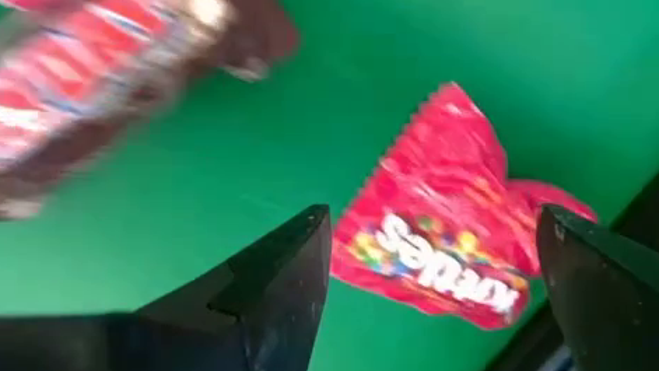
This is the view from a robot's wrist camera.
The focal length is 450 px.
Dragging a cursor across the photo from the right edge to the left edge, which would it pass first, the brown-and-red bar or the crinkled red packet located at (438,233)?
The crinkled red packet.
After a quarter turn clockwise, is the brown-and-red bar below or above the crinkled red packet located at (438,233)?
Above.
